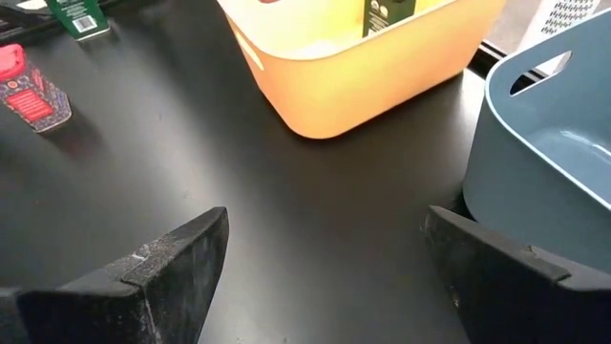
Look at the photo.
larger camera distance point (201,277) or point (413,19) - point (413,19)
point (546,147) or the yellow bin @ (353,67) nearer camera - the yellow bin @ (353,67)
closer: point (470,67) or point (284,99) - point (284,99)
point (586,180) depth from viewpoint - 27 centimetres
